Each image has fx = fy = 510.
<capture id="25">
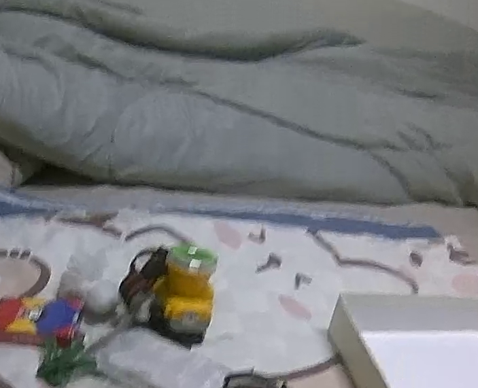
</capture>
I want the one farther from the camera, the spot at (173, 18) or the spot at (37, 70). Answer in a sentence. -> Between the spot at (173, 18) and the spot at (37, 70), the greater distance from the camera belongs to the spot at (173, 18).
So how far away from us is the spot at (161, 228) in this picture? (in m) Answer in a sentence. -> The spot at (161, 228) sits 0.637 metres from the camera.
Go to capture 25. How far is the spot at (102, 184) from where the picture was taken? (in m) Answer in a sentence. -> Relative to the camera, the spot at (102, 184) sits at a depth of 0.820 metres.
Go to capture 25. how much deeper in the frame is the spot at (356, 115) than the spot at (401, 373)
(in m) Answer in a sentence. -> Along the depth axis, the spot at (356, 115) lies beyond the spot at (401, 373) by 0.459 metres.
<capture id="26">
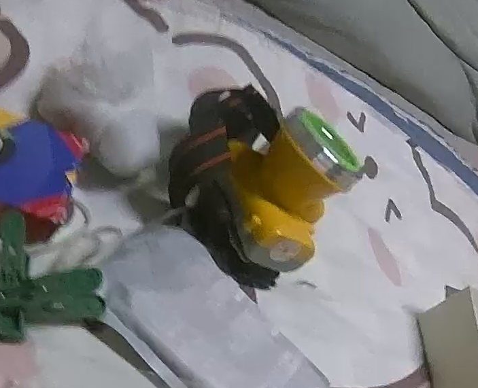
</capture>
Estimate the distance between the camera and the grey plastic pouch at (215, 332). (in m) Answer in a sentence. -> From the viewpoint of this photo, the grey plastic pouch at (215, 332) is 0.218 metres away.
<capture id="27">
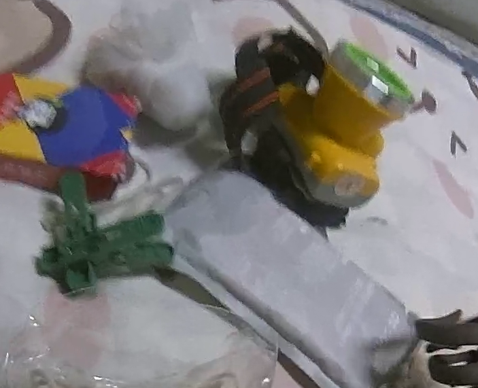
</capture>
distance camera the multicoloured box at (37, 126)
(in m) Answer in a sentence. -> The multicoloured box at (37, 126) is at a depth of 0.222 metres.
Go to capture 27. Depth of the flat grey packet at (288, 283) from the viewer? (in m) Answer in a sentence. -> The camera depth at the flat grey packet at (288, 283) is 0.219 metres.
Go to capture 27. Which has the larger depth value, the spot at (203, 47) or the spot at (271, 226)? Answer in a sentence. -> Of the spot at (203, 47) and the spot at (271, 226), the camera is farther from the spot at (203, 47).
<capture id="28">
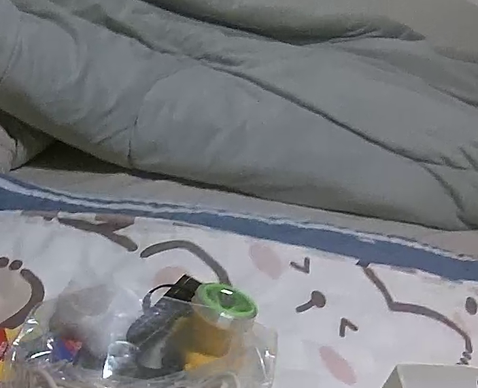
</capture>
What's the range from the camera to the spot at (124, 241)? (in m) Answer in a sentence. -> Along the camera's viewing axis, the spot at (124, 241) is 0.504 metres out.
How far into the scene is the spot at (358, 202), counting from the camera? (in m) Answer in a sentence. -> The estimated depth of the spot at (358, 202) from the camera is 0.757 metres.
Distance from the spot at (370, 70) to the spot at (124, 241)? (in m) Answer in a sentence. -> The spot at (124, 241) and the spot at (370, 70) sit about 0.639 metres from each other.
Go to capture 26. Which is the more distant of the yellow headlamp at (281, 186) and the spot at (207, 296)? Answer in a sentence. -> Measured from the camera, the farther of the yellow headlamp at (281, 186) and the spot at (207, 296) is the yellow headlamp at (281, 186).
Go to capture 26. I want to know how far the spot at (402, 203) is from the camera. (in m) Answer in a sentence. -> The range from the camera to the spot at (402, 203) is 0.439 metres.
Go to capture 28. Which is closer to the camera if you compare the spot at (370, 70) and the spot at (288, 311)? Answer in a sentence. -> Of the two, the spot at (370, 70) and the spot at (288, 311), the one nearest the camera is the spot at (288, 311).
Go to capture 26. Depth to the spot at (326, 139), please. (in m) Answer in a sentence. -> The camera depth at the spot at (326, 139) is 0.265 metres.
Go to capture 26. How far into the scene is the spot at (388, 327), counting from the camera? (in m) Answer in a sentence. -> The camera's distance to the spot at (388, 327) comes out to 0.336 metres.
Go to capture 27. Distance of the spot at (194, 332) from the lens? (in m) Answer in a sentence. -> The z-distance from the camera to the spot at (194, 332) is 0.204 metres.
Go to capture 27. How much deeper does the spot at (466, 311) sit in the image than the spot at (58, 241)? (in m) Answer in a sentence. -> Along the depth axis, the spot at (466, 311) lies beyond the spot at (58, 241) by 0.094 metres.
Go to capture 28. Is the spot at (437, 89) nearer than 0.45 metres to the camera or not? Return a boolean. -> False
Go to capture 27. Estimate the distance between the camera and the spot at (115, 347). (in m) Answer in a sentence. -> By my estimate, the spot at (115, 347) is 0.185 metres from the camera.
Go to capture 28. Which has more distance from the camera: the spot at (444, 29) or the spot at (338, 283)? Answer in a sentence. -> Between the spot at (338, 283) and the spot at (444, 29), the greater distance from the camera belongs to the spot at (444, 29).
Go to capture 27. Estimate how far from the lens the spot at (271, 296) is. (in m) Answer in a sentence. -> The range from the camera to the spot at (271, 296) is 0.212 metres.
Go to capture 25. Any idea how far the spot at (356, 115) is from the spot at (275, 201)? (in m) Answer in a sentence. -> The 3D distance between the spot at (356, 115) and the spot at (275, 201) comes to 0.259 metres.
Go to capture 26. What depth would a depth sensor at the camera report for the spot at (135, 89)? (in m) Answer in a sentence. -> From the lens, the spot at (135, 89) is about 0.270 metres away.
